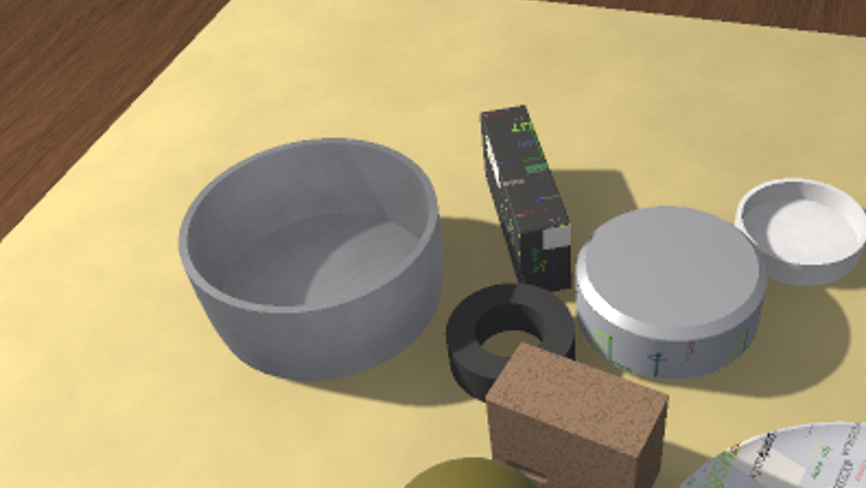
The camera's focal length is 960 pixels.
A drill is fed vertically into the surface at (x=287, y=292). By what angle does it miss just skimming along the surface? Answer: 90°.
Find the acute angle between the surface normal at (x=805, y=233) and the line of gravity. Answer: 0°.
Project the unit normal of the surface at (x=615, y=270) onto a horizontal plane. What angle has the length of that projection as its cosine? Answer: 90°.
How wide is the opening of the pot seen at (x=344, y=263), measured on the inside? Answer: 111 mm.
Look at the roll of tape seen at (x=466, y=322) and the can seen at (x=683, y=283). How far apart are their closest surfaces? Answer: 5 mm.
